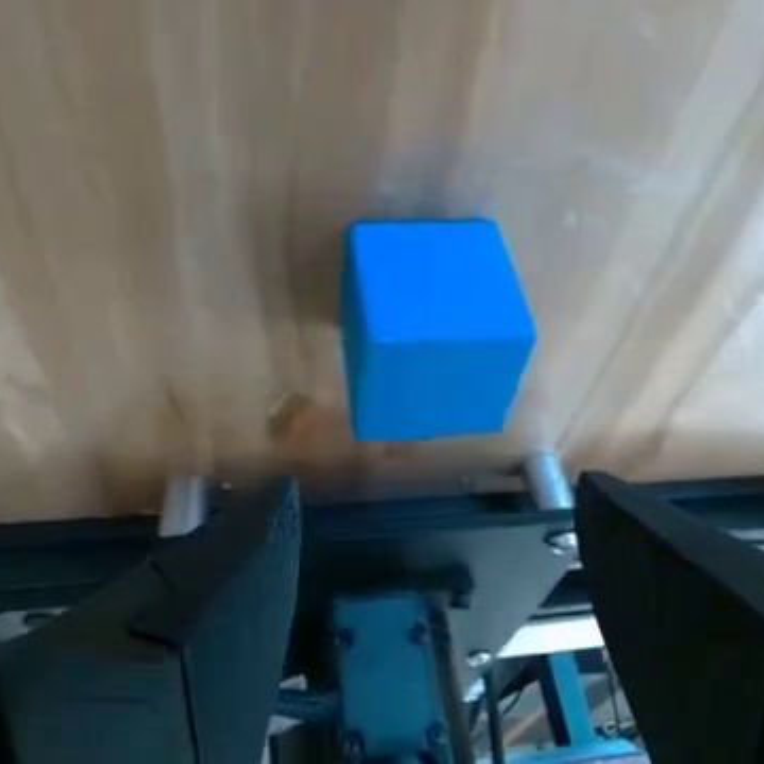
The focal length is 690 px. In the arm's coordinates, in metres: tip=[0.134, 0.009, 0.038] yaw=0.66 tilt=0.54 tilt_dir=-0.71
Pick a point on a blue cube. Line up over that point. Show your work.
Blue cube: at (429, 325)
Spot straight below the gripper: (427, 395)
Error right in the image ≈ 0.000 m
Error up in the image ≈ 0.014 m
Image right, in the arm's axes = (cos(yaw), sin(yaw)) = (cos(0.66), sin(0.66)) = (0.790, 0.613)
Image up, in the arm's axes = (-sin(yaw), cos(yaw)) = (-0.613, 0.790)
Move = error right * image right + error up * image up = 0.000 * (0.790, 0.613) + 0.014 * (-0.613, 0.790) = (-0.009, 0.011) m
Target = tip + move = (0.134, 0.009) + (-0.009, 0.011) = (0.125, 0.020) m
Length of the move = sqrt((-0.009)^2 + 0.011^2) = 0.014 m
Lined up before the move (within 0.02 m)? 0.014 < 0.02, so yes
